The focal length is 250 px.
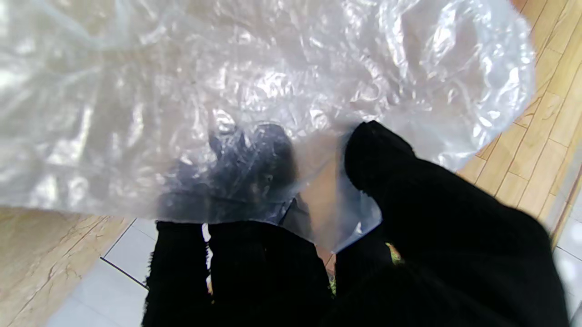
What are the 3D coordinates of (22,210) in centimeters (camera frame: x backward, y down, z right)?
(-16.7, 3.3, -18.4)

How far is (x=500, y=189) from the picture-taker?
334 millimetres

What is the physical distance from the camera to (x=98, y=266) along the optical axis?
1.007 ft

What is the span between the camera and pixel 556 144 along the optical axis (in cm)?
34.8

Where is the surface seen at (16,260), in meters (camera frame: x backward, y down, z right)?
(-0.189, 0.077, -0.214)

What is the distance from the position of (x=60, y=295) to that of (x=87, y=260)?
4.6 centimetres

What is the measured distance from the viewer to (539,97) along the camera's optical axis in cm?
36.9

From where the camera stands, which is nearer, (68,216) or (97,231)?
(68,216)

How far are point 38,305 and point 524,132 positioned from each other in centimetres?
63.7

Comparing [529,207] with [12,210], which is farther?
[529,207]

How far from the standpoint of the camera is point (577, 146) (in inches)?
13.57

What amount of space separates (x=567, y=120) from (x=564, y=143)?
0.039 metres

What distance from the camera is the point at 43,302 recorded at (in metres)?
0.255

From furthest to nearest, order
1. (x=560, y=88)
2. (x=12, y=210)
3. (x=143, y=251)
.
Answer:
(x=560, y=88) > (x=143, y=251) > (x=12, y=210)

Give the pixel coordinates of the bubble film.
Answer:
(283, 91)

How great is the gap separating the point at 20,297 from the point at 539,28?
0.764 meters

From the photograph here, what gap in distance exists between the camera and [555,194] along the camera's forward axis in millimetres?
328

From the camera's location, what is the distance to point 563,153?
1.126ft
